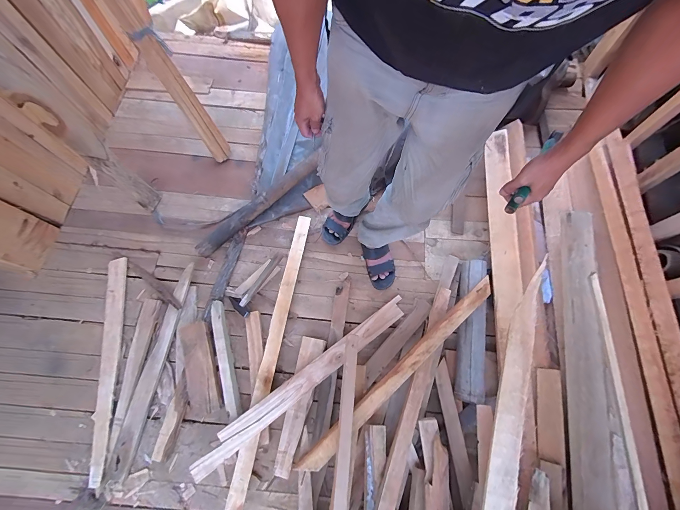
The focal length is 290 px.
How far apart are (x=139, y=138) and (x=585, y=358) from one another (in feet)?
6.141

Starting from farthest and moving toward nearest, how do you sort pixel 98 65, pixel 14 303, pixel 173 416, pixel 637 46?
pixel 98 65, pixel 14 303, pixel 173 416, pixel 637 46

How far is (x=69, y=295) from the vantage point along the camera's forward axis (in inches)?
42.25

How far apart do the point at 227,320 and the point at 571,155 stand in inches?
40.89

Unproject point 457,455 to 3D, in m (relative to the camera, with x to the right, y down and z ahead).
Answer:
(0.351, 0.600, 0.881)

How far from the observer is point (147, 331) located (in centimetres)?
101.9

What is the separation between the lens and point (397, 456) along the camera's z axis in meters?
0.797

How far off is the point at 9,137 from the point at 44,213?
0.268 meters

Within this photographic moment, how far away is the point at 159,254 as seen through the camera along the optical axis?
44.99 inches

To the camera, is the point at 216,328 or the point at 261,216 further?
the point at 261,216

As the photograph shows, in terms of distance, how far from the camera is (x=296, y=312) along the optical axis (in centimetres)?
107.6

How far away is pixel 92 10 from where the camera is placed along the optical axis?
4.088 feet

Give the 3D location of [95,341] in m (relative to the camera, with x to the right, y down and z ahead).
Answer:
(-0.846, 0.299, 1.018)

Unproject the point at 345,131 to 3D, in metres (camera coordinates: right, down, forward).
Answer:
(0.010, -0.243, 0.579)

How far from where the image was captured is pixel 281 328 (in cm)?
101.9

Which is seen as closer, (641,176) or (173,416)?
(173,416)

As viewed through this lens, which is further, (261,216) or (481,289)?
(261,216)

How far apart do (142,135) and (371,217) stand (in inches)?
45.16

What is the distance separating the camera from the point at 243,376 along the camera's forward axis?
3.258 ft

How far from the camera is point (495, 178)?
1.151m

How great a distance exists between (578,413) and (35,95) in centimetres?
170.4

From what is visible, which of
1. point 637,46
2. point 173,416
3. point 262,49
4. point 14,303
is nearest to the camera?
point 637,46

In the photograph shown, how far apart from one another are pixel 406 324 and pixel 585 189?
81.4 cm
